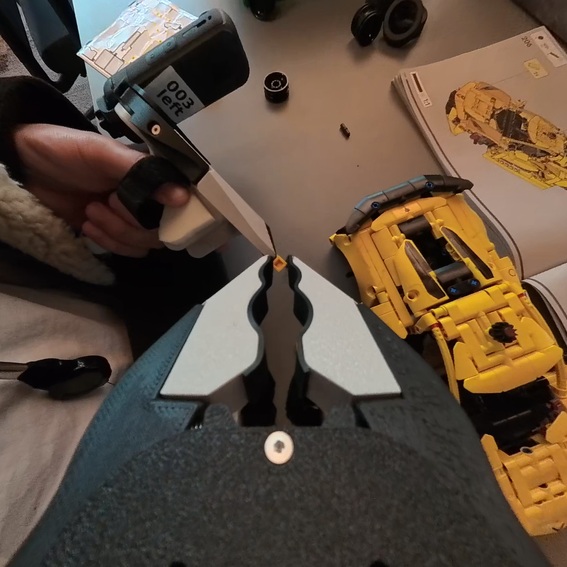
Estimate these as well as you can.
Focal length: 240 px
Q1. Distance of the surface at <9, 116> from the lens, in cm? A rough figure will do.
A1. 15cm

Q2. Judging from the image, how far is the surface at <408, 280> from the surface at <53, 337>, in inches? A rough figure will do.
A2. 10in

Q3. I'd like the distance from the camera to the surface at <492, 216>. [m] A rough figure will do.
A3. 0.23m

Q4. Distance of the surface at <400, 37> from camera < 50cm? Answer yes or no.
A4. yes

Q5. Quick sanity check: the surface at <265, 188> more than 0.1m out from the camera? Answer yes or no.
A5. yes

